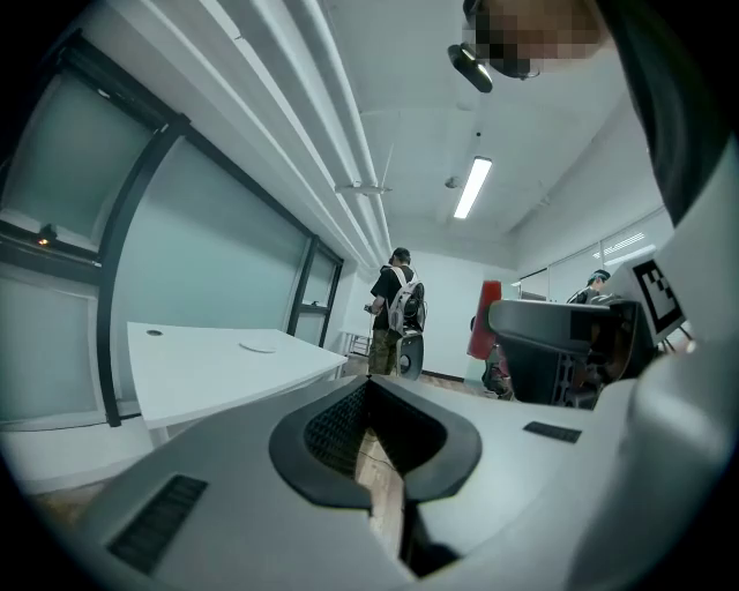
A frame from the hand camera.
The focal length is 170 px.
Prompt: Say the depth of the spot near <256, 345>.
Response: 2.5 feet.

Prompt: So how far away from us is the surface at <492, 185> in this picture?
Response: 7.2 feet.

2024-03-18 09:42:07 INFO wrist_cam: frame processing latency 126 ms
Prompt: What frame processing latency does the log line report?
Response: The log line reports a frame processing latency of 126 ms.

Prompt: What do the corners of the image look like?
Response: Black, from the fisheye lens

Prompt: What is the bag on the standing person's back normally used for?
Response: Carrying belongings

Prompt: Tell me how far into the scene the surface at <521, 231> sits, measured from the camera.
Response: 9.9 feet.

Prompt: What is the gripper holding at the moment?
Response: Nothing

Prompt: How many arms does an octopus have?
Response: Eight

